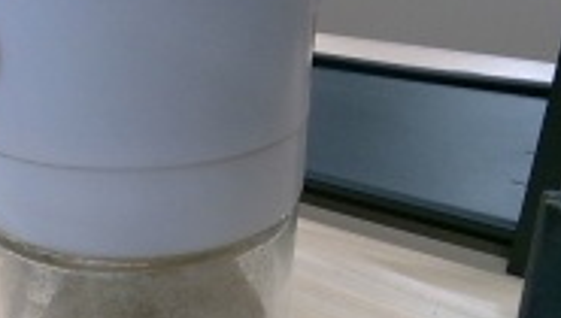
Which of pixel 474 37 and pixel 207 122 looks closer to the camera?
pixel 207 122

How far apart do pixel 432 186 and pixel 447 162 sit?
0.116ft

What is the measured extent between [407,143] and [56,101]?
1.031 ft

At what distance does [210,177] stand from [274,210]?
17mm

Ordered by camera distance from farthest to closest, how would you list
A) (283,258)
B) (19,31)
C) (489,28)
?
(489,28) > (283,258) > (19,31)

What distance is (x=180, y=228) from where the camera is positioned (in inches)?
4.12

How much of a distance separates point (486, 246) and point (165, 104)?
0.779 feet

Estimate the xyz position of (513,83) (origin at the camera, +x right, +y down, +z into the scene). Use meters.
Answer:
(0.158, -0.052, 0.493)

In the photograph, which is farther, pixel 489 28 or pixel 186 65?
pixel 489 28

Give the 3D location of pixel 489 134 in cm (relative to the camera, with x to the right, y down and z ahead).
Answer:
(11.9, -1.4, 41.1)

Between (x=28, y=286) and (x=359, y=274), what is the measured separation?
182 millimetres

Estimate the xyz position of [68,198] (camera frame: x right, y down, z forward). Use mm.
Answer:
(-33, 6, 99)

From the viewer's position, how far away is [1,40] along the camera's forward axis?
0.298 ft

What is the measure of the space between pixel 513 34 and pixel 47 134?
1600mm

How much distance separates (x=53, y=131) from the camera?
0.311 ft

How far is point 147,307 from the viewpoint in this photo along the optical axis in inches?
4.32

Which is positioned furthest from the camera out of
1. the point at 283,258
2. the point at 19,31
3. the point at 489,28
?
the point at 489,28

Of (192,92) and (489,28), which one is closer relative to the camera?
(192,92)

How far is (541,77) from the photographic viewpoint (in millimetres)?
563

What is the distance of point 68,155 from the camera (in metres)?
0.096

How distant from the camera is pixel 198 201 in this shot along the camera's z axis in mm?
104

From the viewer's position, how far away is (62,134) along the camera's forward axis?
95mm

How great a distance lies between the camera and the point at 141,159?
0.098 meters
